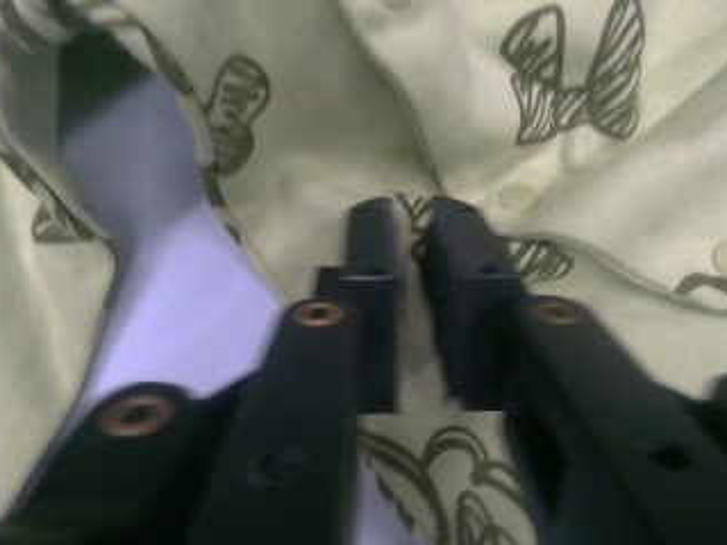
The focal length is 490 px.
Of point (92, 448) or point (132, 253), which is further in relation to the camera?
point (132, 253)

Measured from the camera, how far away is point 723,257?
10.7 cm

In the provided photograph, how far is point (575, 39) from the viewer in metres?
0.10

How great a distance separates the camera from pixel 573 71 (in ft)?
0.36

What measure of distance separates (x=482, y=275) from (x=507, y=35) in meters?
0.06

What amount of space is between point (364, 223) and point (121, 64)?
0.08 meters

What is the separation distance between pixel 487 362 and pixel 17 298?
9.8 centimetres

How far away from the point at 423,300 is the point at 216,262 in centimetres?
4.9

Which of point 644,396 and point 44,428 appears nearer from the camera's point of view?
point 644,396

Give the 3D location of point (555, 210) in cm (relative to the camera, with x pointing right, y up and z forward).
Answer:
(4.4, 1.4, 11.1)

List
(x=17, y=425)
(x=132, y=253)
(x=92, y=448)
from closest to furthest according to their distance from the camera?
(x=92, y=448), (x=17, y=425), (x=132, y=253)

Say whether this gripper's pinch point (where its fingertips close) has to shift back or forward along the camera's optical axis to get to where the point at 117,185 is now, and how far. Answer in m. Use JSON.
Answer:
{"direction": "forward", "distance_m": 0.021}

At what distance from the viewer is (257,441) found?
0.188 feet

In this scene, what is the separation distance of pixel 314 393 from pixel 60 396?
71 millimetres

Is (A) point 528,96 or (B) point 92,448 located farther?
(A) point 528,96

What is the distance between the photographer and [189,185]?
120mm

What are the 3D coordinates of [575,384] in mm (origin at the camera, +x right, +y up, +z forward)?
(28, -15, 64)

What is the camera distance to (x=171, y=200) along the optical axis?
12.6cm

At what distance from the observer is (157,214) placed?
0.13m

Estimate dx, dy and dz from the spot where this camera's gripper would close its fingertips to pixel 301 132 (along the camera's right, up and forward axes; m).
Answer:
(-0.023, 0.026, 0.002)

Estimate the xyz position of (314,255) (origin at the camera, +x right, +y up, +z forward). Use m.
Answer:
(-0.011, 0.004, 0.109)

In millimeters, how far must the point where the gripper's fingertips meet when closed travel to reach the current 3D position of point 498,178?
30

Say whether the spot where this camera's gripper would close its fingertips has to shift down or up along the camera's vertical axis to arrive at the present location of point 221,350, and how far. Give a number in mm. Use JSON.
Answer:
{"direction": "down", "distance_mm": 23}

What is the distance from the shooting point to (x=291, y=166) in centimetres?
11.3

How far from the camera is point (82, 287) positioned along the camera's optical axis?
4.28 inches

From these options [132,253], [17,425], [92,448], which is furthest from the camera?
[132,253]

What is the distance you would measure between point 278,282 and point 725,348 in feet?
0.32
